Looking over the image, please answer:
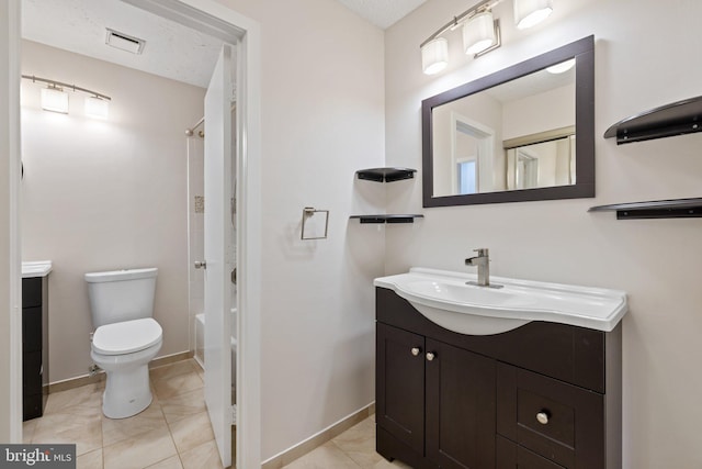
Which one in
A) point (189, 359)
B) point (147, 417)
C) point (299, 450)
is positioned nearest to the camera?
point (299, 450)

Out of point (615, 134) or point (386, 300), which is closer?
point (615, 134)

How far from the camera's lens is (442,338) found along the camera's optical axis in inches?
49.6

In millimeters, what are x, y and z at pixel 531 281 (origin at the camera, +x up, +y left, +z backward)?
(-208, -797, -1346)

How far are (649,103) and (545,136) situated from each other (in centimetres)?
33

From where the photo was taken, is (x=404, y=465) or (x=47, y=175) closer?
(x=404, y=465)

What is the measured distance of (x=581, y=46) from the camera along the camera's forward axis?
1185 mm

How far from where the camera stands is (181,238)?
264 cm

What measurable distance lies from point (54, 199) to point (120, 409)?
1494 millimetres

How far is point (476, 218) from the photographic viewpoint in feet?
5.07

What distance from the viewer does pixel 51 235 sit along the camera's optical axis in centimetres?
212

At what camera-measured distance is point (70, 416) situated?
188 centimetres

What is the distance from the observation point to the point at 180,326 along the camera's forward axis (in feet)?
8.71

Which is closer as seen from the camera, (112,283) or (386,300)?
(386,300)

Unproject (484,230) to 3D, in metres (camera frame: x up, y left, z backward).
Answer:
(0.02, -0.66, -1.51)

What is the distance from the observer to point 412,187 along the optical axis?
6.05 ft

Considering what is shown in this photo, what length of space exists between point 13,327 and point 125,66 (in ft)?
7.35

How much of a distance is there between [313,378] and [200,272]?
157cm

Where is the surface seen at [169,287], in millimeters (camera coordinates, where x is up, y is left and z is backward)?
(-449, 1547, -2598)

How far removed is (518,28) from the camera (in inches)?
52.7

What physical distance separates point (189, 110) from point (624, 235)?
3.07m

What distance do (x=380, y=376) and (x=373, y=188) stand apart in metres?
1.08

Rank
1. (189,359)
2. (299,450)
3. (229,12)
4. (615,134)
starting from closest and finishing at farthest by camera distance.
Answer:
(615,134), (229,12), (299,450), (189,359)
